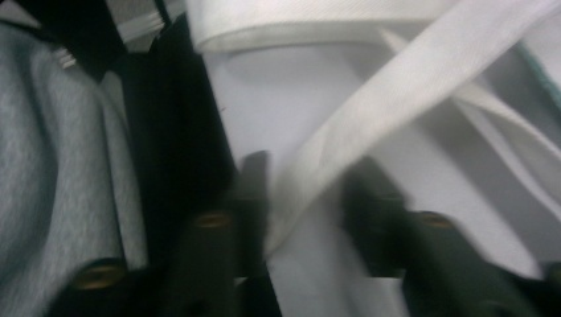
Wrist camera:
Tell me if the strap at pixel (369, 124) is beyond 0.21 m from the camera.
no
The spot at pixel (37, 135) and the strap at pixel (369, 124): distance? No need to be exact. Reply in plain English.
Around 0.18 m, point to point.
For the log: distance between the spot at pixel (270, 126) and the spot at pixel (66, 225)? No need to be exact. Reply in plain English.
Best guess: 0.12 m.
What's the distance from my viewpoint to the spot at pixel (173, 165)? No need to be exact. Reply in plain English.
Close to 0.20 m.
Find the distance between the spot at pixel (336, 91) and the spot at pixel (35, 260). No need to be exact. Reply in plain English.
Around 0.16 m, point to point.
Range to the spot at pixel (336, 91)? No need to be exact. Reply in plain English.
Looks like 0.12 m.
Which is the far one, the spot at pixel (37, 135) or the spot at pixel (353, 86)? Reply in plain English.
The spot at pixel (37, 135) lies farther out.
